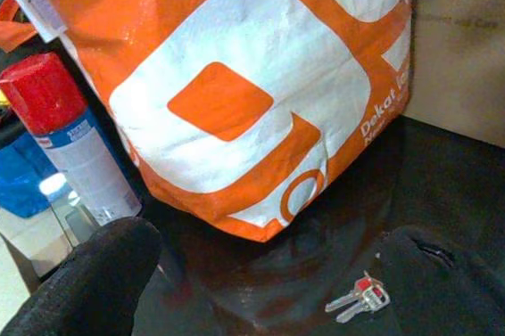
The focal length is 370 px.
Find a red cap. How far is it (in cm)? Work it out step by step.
Pixel: (41, 91)
Edge pixels: (14, 111), (69, 75)
Apparent size = √((69 - 14)² + (111 - 75)²) = 66 px
Real size ≈ 6.0 cm
Distance from the camera = focal length × real size / apparent size = 370 × 6.0 / 66 = 33.6 cm
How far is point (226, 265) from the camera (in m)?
0.367
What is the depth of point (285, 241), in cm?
36.5
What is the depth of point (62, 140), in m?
0.351
